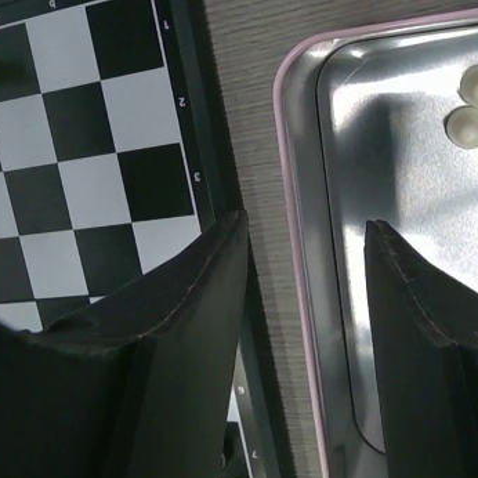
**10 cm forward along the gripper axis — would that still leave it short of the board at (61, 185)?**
no

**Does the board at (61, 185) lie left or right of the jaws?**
left

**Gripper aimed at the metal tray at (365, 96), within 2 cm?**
no

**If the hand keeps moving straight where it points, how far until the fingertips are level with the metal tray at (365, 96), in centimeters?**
7.7

